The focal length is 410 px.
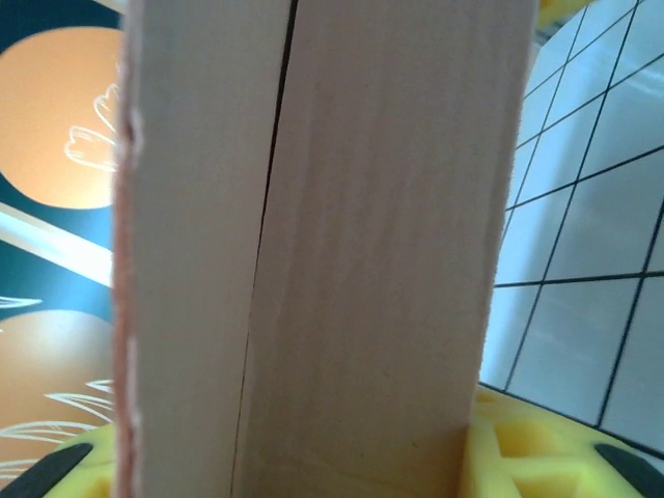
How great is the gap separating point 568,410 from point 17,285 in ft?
1.880

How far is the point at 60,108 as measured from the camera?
492mm

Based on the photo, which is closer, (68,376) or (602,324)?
(602,324)

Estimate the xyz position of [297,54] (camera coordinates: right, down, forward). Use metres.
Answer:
(-0.005, -0.029, 0.060)

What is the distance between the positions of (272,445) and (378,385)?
0.062ft

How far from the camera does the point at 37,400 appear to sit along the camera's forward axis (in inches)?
19.63

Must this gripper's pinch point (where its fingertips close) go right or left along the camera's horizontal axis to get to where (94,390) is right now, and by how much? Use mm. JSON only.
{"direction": "left", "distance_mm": 301}

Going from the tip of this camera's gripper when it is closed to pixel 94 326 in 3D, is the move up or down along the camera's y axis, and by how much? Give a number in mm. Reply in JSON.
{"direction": "down", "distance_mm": 61}

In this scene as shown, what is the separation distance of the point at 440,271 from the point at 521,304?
0.348m

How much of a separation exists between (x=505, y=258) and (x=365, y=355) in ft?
1.355

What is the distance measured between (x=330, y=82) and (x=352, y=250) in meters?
0.025

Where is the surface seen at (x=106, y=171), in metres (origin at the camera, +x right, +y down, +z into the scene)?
(-0.277, -0.099, 0.505)

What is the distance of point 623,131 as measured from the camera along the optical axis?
336mm

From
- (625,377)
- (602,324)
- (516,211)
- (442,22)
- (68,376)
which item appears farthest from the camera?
(68,376)

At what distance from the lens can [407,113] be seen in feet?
0.200

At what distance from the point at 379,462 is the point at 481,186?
0.149 ft

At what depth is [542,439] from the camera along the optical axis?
6.5cm

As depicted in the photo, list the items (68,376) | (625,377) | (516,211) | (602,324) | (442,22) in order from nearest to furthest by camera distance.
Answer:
(442,22)
(625,377)
(602,324)
(516,211)
(68,376)

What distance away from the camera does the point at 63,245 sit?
1.632ft

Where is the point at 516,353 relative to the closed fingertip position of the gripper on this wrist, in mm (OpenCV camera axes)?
(156, 52, 252)

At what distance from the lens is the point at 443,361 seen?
64mm

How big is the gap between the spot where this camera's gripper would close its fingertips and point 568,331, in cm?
26.7

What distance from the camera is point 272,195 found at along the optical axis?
6.2cm

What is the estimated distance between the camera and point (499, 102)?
0.202 ft

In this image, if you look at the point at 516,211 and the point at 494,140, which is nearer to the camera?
the point at 494,140

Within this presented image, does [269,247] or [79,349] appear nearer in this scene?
[269,247]

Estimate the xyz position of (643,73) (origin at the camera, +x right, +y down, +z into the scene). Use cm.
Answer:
(26.5, -15.1, 34.4)
